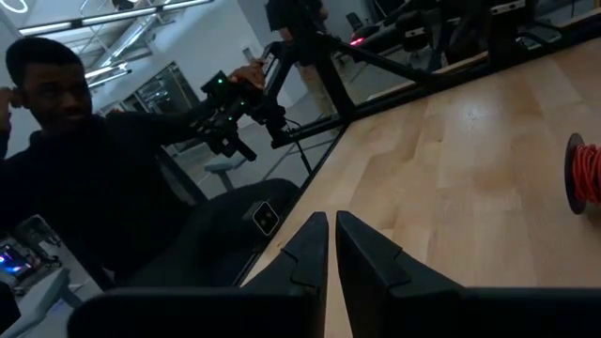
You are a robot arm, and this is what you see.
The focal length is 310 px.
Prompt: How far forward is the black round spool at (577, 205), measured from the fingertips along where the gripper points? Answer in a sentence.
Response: The approach-axis offset between the TCP and the black round spool at (577, 205) is 5.3 in.

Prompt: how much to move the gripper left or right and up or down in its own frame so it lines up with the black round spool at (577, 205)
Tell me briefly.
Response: You'd move 8.7 in to the right and 2.4 in down.

